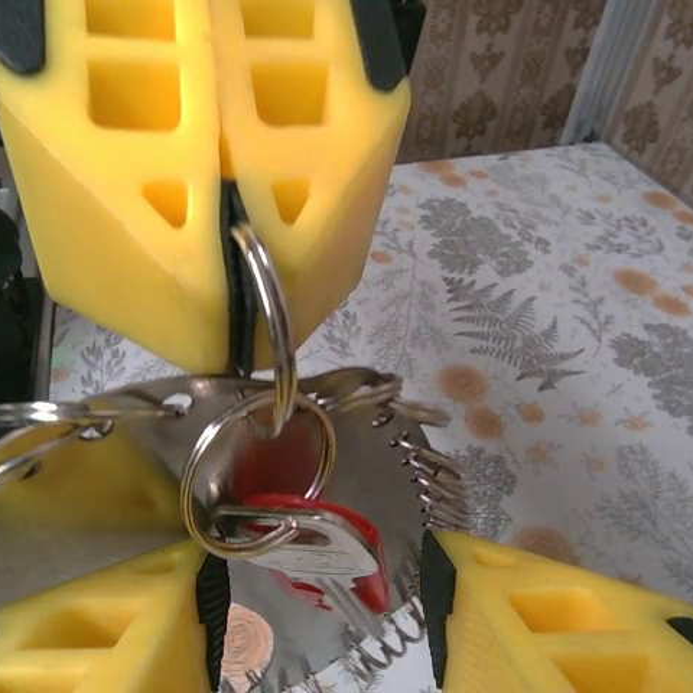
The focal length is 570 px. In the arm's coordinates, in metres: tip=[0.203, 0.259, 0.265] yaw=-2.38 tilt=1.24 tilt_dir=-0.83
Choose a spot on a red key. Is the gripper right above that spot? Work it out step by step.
Red key: pixel (327, 555)
Where the gripper would land: (326, 560)
Error right in the image ≈ 0.001 m
Error up in the image ≈ 0.002 m
Image right, in the arm's axes = (cos(yaw), sin(yaw)) = (cos(-2.38), sin(-2.38)) = (-0.724, -0.690)
Image up, in the arm's axes = (-sin(yaw), cos(yaw)) = (0.690, -0.724)
Move = error right * image right + error up * image up = 0.001 * (-0.724, -0.690) + 0.002 * (0.690, -0.724) = (0.001, -0.002) m
Goal = tip + move = (0.203, 0.259) + (0.001, -0.002) = (0.204, 0.257) m
Length of the move = sqrt(0.001^2 + (-0.002)^2) = 0.002 m
Lined up (within 0.02 m)? 0.002 < 0.02, so yes
